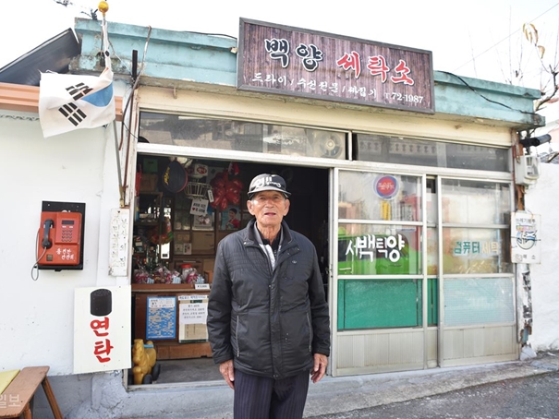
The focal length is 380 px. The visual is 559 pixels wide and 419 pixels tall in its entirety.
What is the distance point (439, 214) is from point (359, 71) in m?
2.34

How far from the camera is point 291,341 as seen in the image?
2.48 metres

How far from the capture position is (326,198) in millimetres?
7706

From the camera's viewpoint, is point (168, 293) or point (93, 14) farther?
point (168, 293)

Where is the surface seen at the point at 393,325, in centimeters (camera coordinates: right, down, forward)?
(155, 158, 516)

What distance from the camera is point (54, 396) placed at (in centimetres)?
380

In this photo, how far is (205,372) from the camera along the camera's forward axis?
5.20 meters

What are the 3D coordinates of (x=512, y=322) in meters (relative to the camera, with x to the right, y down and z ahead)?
(3.51, 1.71, 5.75)

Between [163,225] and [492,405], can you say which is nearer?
[492,405]

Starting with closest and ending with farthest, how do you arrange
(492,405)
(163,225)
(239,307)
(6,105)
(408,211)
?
(239,307) < (6,105) < (492,405) < (408,211) < (163,225)

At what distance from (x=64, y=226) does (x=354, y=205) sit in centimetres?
349

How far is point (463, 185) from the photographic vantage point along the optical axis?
574 centimetres

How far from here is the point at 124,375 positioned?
4.03 m

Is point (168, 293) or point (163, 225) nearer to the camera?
point (168, 293)

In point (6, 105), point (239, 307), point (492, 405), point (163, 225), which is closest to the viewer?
point (239, 307)

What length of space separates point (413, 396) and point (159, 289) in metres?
3.76

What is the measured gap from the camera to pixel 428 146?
18.1 ft

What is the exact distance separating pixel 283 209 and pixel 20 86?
2855 mm

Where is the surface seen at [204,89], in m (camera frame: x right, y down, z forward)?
(-0.88, -1.41, 4.40)

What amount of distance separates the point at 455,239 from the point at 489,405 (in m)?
2.22

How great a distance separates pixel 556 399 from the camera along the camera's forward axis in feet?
14.9

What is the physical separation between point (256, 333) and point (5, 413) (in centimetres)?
208

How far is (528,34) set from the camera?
8.54 metres
